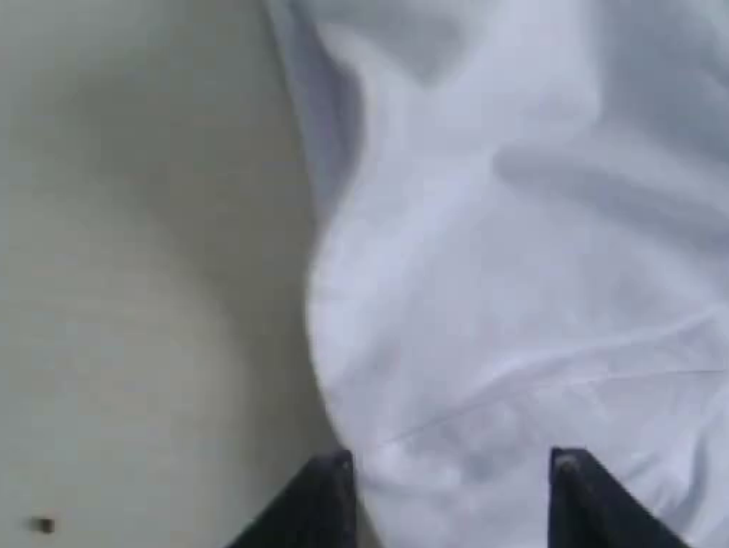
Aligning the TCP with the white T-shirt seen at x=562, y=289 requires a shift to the right.
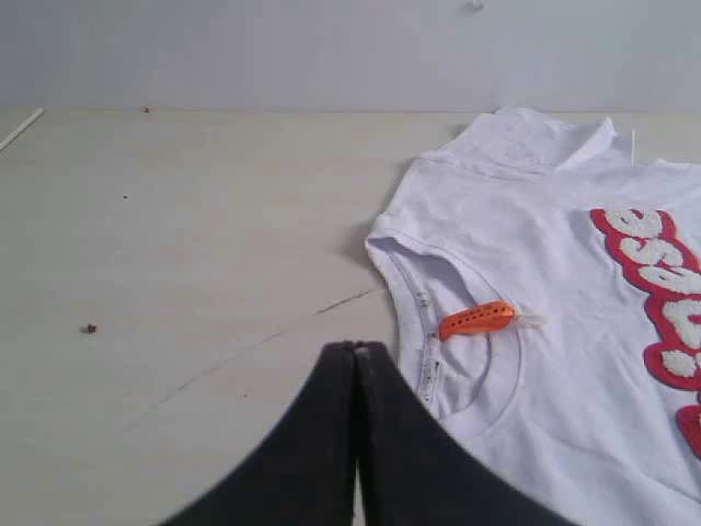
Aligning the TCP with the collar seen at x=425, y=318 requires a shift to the right.
